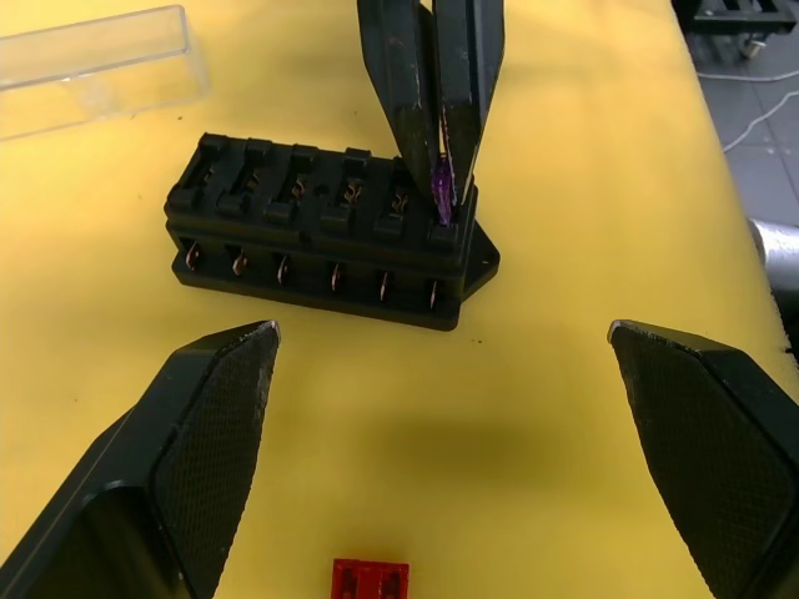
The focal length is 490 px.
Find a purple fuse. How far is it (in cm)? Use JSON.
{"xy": [442, 174], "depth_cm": 12.5}
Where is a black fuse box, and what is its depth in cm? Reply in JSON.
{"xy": [303, 225], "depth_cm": 13.7}
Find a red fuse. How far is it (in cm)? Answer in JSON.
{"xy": [356, 579], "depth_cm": 11.2}
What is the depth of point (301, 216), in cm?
13.8
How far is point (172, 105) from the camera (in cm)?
20.8
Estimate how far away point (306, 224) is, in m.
0.137
